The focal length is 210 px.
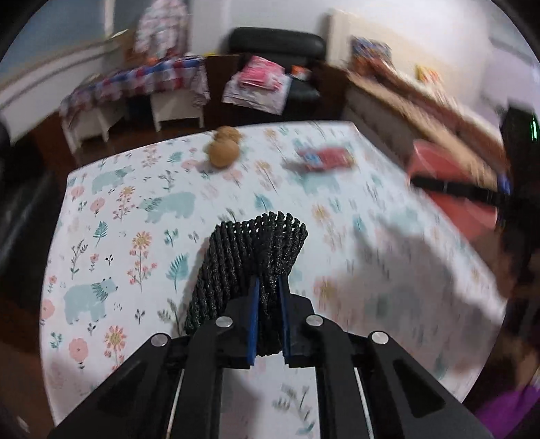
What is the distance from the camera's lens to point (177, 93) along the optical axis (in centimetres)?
116.6

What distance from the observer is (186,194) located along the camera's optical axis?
21.7cm

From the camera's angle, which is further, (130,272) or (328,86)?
(328,86)

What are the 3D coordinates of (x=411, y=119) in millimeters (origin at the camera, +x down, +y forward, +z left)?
(-420, 653, -581)

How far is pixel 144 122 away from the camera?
1486 millimetres

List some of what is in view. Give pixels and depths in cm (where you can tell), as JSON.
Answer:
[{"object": "floral tablecloth", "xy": [134, 209], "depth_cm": 19.6}, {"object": "black mesh net", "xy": [258, 250]}]

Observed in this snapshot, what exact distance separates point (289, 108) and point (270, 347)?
139.2cm

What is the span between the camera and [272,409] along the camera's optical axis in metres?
0.094

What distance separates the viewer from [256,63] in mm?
1204

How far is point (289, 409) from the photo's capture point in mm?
95

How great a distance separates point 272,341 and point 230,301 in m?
0.034

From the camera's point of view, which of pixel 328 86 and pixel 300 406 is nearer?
pixel 300 406

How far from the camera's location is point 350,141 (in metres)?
0.344

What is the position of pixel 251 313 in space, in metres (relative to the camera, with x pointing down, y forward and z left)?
(0.039, 0.080, 0.007)

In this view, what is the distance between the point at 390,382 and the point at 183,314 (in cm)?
13.8

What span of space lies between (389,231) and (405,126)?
0.773 meters

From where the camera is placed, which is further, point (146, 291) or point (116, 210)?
point (116, 210)

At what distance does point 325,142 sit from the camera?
33.0cm
